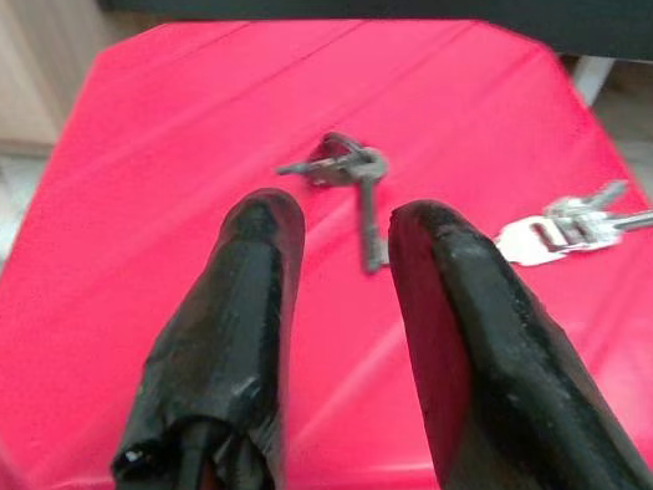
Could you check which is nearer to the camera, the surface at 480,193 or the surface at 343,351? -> The surface at 343,351 is closer to the camera.
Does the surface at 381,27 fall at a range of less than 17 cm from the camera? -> No
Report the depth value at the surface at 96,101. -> Estimated at 24.6 cm.
